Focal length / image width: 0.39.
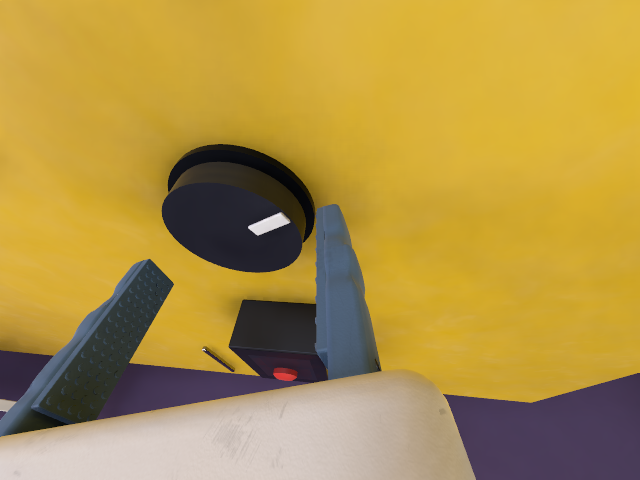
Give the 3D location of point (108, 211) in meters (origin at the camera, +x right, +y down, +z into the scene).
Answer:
(-0.149, -0.020, 0.189)

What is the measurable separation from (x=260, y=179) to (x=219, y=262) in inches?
3.00

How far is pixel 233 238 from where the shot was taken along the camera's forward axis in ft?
0.52

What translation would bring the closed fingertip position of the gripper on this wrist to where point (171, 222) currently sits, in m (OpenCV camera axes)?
(-0.085, -0.003, 0.016)

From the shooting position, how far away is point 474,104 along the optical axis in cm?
10.9

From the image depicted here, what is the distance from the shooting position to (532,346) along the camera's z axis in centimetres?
30.3

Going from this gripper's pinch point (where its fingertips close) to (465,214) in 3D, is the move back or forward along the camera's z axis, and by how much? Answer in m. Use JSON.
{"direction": "forward", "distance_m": 0.020}

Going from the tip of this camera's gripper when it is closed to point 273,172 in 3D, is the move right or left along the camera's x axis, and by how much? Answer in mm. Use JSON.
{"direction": "left", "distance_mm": 25}

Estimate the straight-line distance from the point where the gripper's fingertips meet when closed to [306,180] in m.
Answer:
0.03

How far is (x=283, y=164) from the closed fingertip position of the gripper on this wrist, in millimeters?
39

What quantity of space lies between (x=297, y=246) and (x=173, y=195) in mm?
70

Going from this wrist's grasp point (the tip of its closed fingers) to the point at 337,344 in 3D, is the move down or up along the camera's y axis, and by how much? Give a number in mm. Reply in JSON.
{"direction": "down", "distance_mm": 34}

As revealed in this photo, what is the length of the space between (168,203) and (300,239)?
2.82 inches

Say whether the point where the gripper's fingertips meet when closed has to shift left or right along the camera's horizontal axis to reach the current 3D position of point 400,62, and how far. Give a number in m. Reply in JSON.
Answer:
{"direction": "right", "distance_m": 0.029}

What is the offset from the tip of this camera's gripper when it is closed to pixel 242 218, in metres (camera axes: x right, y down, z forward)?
(-0.042, -0.004, 0.007)

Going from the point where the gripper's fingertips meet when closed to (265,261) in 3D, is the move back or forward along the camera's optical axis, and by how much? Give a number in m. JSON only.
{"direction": "forward", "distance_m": 0.038}

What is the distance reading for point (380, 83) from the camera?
0.350 feet

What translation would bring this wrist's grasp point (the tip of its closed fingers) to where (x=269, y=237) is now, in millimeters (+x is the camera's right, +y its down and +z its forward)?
(-30, 6, 17)

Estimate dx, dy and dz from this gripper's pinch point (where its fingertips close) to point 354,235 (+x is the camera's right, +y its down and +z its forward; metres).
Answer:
(0.022, 0.004, 0.046)

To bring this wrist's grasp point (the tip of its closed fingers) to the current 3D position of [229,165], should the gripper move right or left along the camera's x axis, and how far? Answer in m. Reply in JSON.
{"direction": "left", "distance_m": 0.046}
